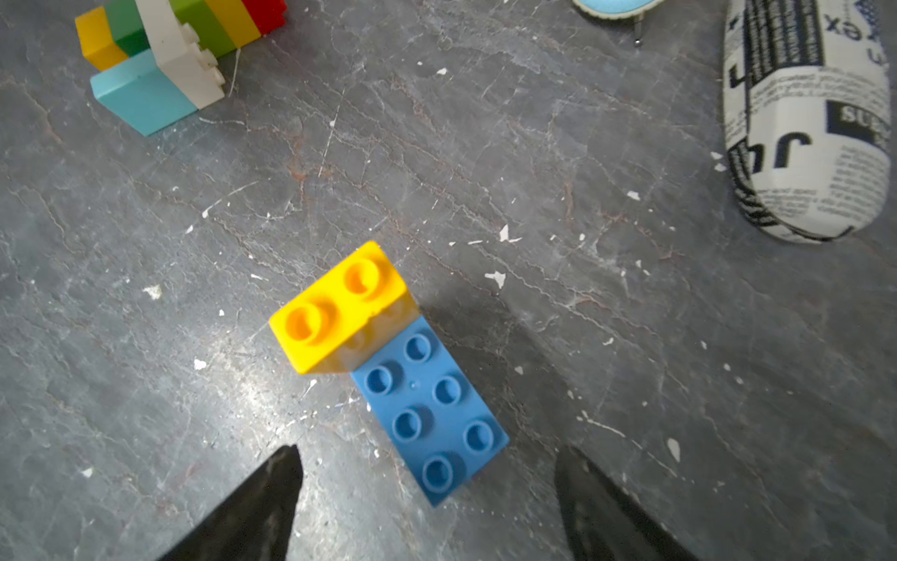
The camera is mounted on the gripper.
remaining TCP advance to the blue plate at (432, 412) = 1 centimeter.
